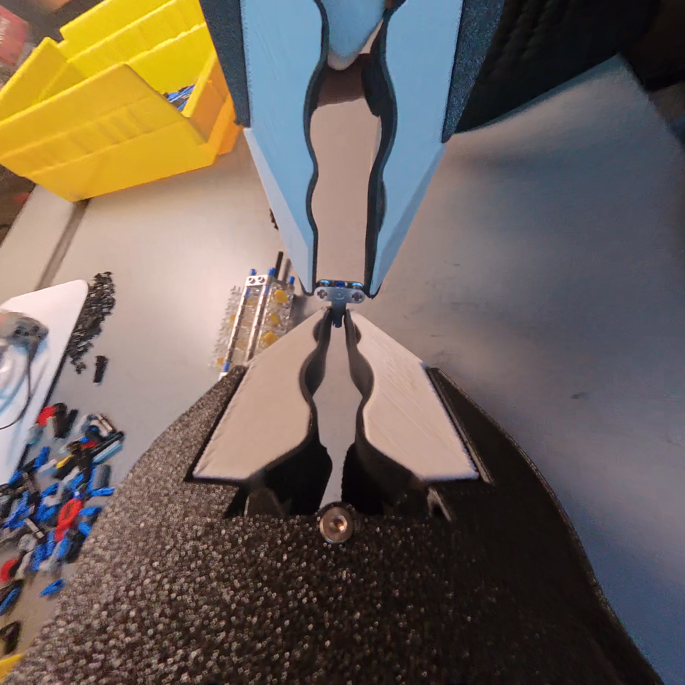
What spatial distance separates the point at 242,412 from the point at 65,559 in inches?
8.69

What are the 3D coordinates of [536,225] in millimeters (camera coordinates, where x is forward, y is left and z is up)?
(181, -122, 74)

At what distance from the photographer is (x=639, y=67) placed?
0.20 meters

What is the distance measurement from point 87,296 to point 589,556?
1.453 feet

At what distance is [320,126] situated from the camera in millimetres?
294

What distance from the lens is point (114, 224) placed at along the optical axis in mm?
354

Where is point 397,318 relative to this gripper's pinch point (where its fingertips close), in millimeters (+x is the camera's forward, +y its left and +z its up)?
(35, -36, 1)

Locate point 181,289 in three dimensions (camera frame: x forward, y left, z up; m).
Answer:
(0.267, 0.149, 0.050)

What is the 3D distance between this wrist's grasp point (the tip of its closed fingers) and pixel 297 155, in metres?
0.07

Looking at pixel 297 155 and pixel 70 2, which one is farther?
pixel 70 2

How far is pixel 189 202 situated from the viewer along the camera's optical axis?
0.32m

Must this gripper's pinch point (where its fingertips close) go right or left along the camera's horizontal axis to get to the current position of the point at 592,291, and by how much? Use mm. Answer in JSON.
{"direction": "right", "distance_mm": 136}

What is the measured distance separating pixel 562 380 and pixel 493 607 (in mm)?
137

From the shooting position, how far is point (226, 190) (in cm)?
30.5

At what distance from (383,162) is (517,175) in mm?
148

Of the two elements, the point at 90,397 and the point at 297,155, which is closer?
the point at 297,155

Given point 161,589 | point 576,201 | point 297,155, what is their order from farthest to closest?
1. point 576,201
2. point 297,155
3. point 161,589

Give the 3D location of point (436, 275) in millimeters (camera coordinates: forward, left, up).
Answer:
(190, -62, 44)

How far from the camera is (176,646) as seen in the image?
0.04 meters

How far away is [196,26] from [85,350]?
1.368 ft

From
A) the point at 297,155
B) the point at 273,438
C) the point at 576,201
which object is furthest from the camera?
the point at 576,201

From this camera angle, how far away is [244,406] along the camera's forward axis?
8.1 cm

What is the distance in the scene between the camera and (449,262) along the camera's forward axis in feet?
0.63

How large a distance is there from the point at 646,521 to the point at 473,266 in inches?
5.70

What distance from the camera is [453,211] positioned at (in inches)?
8.06

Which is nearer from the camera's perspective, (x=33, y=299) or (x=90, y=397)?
(x=90, y=397)

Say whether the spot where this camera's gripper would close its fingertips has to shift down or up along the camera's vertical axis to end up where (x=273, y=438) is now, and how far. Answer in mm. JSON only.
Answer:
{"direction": "down", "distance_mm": 39}
